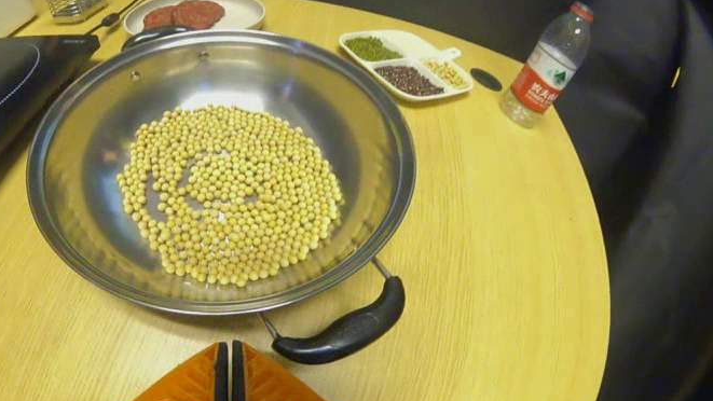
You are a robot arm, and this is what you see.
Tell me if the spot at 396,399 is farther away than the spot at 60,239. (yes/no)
yes
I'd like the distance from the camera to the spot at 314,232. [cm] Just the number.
24.8
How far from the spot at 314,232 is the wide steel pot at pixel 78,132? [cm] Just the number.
20.2
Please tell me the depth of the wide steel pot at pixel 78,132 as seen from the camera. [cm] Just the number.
19.3
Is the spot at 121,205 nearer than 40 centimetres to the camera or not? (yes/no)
yes
